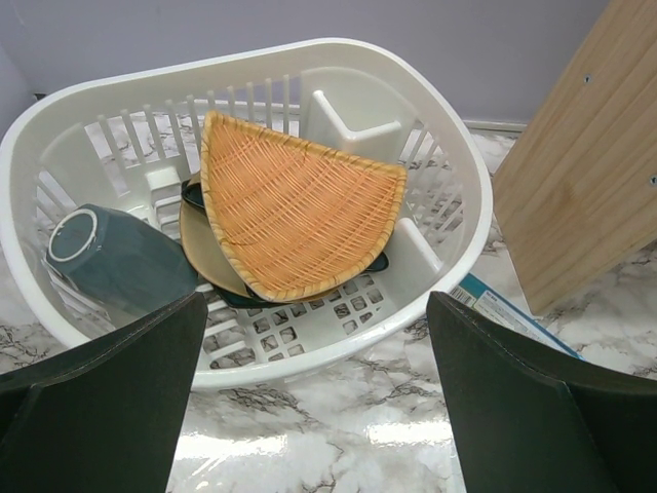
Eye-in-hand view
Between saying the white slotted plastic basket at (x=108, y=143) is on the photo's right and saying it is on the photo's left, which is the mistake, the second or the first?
the first
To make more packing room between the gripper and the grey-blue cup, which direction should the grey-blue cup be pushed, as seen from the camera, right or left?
left
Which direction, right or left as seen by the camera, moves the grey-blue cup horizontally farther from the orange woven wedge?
left
